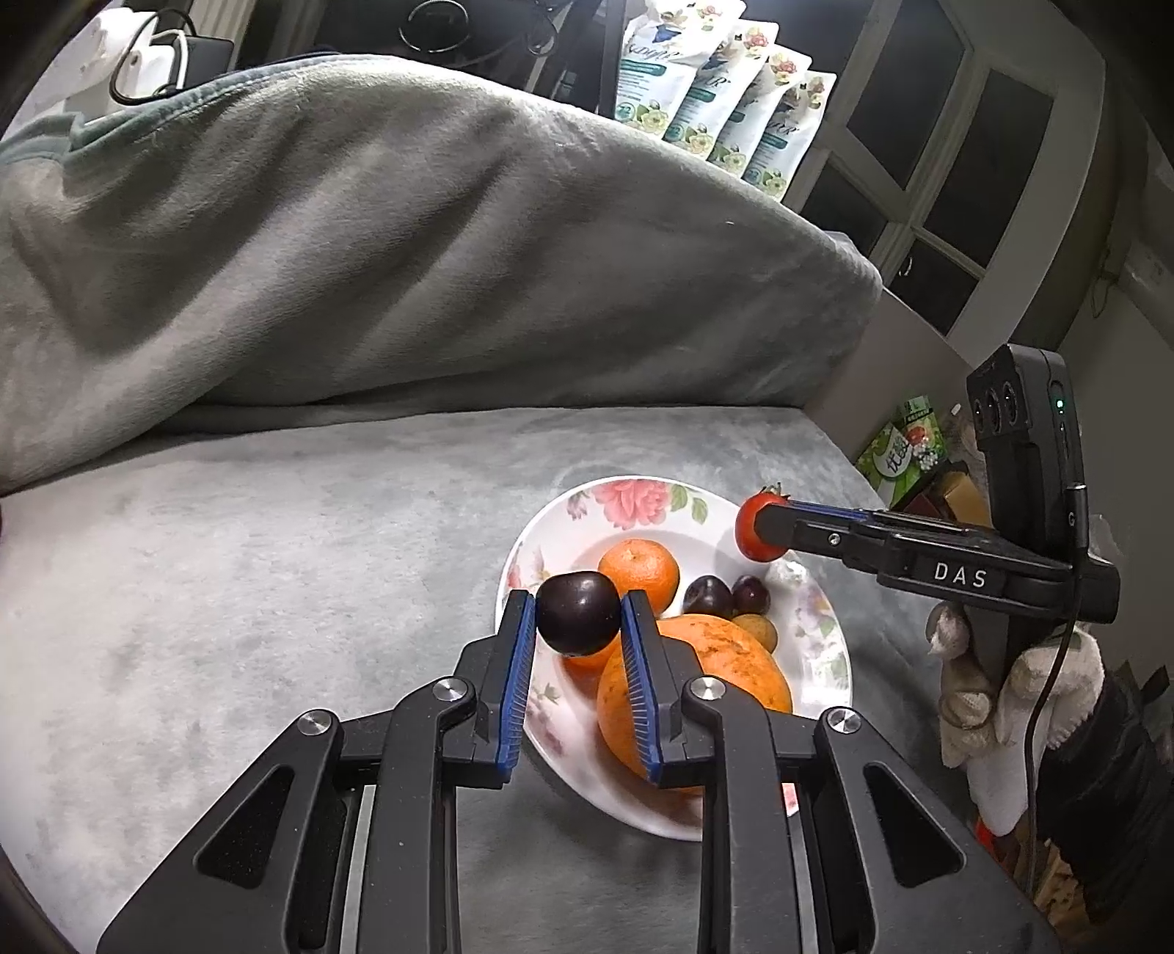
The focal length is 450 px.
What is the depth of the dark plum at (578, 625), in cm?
12.7
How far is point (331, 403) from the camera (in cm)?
23.8
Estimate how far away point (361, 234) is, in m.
0.17
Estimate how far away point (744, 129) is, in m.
0.36
